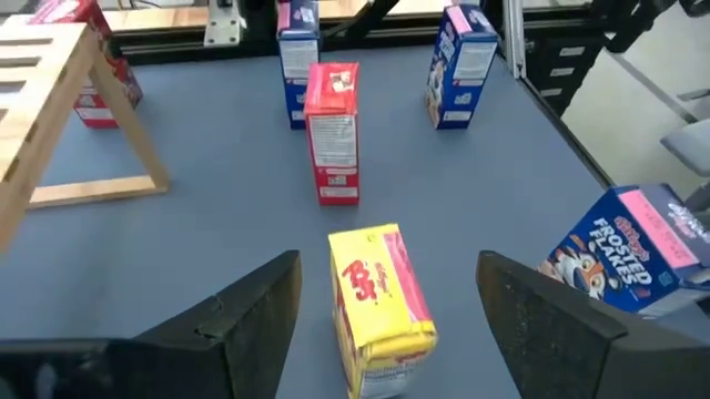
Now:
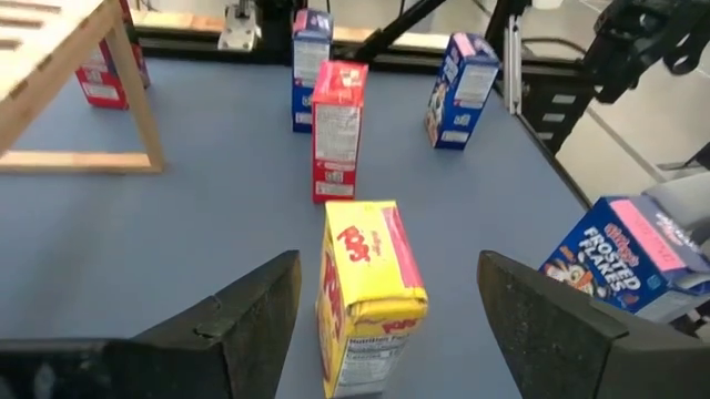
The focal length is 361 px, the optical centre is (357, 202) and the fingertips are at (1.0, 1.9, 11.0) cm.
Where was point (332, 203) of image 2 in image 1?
[335, 233]
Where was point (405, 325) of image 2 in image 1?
[416, 355]
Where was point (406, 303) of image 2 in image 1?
[415, 338]
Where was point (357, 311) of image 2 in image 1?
[369, 352]
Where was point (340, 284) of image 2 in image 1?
[350, 323]
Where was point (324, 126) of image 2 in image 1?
[320, 136]
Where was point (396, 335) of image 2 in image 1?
[409, 362]
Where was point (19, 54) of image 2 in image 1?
[5, 125]
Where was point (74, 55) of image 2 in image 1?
[60, 111]
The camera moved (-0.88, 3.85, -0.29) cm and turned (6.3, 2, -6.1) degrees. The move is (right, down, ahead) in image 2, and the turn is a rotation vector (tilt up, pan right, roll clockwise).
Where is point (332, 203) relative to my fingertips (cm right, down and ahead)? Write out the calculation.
Same point in image 1: (335, 233)
Lens distortion: small
Without the rotation = (335, 233) rotated by (-6.3, -2, 6.1) degrees = (317, 270)
Shift in y = 270 − 203 = 67 px
Pixels from centre = 270 − 202 = 68 px
Depth = (focal length × move down − pixels from centre × move ahead) / shift = (361 × 3.85 − 68 × (-0.29)) / 67 = (1389.85 − (-19.72)) / 67 = 1409.57 / 67 = 21.0 cm
Right of the camera = (x − centre x) × depth / focal length = (332 − 357) × 21.0 / 361 = -1.5 cm
Down from the camera = (y − centre y) × depth / focal length = (203 − 202) × 21.0 / 361 = 0.1 cm
From the fingertips = (right, down, depth) − fingertips = (-1.5, 0.1, 21.0) − (1.0, 1.9, 11.0) = (-2.5, -1.8, 10.0) cm
Would closing now pinch that exact spot? no
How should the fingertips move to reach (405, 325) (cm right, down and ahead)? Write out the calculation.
Same point in image 1: (416, 355)
Lens distortion: small
Without the rotation = (416, 355) rotated by (-6.3, -2, 6.1) degrees = (386, 409)
Shift in y = 409 − 325 = 84 px
Pixels from centre = 409 − 202 = 207 px
Depth = (focal length × move down − pixels from centre × move ahead) / shift = (361 × 3.85 − 207 × (-0.29)) / 84 = (1389.85 − (-60.03)) / 84 = 1449.88 / 84 = 17.3 cm
Right of the camera = (x − centre x) × depth / focal length = (405 − 357) × 17.3 / 361 = 2.3 cm
Down from the camera = (y − centre y) × depth / focal length = (325 − 202) × 17.3 / 361 = 5.9 cm
From the fingertips = (right, down, depth) − fingertips = (2.3, 5.9, 17.3) − (1.0, 1.9, 11.0) = (1.3, 4.0, 6.3) cm
Would closing now pinch that exact spot? no
